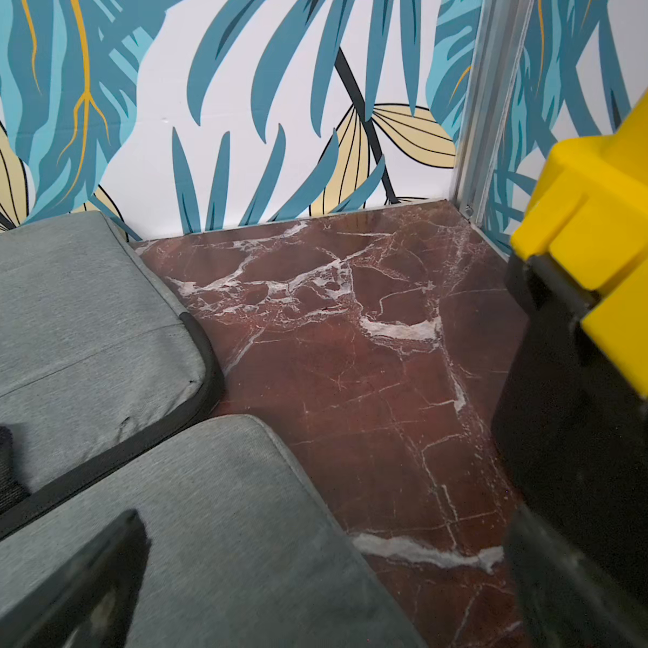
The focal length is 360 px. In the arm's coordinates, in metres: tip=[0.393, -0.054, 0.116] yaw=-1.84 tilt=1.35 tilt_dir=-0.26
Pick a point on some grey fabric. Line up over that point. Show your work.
Grey fabric: at (258, 574)
Going straight down, the gripper lands at: (333, 615)
Offset right in the picture ≈ -0.030 m
Offset up in the picture ≈ 0.011 m
Picture right, in the arm's axes = (cos(yaw), sin(yaw)) = (cos(-1.84), sin(-1.84)) = (-0.266, -0.964)
Picture up, in the arm's axes = (-sin(yaw), cos(yaw)) = (0.964, -0.266)
Move = offset right × picture right + offset up × picture up = -0.030 × (-0.266, -0.964) + 0.011 × (0.964, -0.266) = (0.019, 0.026) m
Goal = tip + move = (0.393, -0.054) + (0.019, 0.026) = (0.412, -0.028) m
Length of the move = √(0.019² + 0.026²) = 0.032 m
Already lined up (within 0.02 m)? 0.032 ≥ 0.02, so no
